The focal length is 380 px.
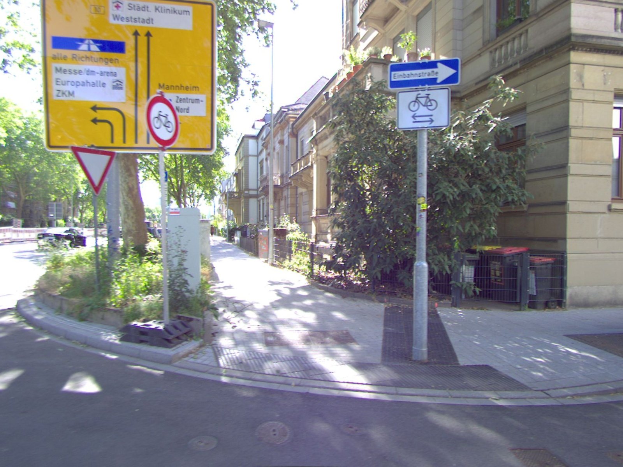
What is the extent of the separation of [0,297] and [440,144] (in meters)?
8.92

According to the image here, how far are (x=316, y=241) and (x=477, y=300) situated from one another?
7.23 m

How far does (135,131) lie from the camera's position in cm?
763

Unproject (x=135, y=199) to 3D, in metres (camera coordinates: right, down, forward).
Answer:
(-5.16, -0.96, 11.13)

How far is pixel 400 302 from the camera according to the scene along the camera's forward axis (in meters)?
7.28

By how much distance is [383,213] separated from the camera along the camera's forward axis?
6804 millimetres

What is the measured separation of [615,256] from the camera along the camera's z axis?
7.49m

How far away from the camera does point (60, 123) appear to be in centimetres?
745

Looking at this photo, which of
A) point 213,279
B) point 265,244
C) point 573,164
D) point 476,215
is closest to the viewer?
point 476,215

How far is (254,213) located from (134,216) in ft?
110

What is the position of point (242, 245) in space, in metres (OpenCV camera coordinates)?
(-4.56, 0.76, 25.11)

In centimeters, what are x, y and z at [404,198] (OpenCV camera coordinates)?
(155, -57, 644)

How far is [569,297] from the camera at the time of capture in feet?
23.7

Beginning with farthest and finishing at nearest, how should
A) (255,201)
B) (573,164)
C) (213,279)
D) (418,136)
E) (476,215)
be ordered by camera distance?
(255,201)
(213,279)
(573,164)
(476,215)
(418,136)

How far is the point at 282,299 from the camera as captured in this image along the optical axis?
738 centimetres

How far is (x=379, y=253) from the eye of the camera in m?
7.28

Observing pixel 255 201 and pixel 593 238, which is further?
pixel 255 201

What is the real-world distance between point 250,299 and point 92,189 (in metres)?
3.28

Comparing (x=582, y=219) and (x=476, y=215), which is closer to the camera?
(x=476, y=215)

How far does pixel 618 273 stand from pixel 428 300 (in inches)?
148

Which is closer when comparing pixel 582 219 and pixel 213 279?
pixel 582 219

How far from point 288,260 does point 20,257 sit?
1310 centimetres

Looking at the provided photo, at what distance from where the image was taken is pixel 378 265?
730 centimetres
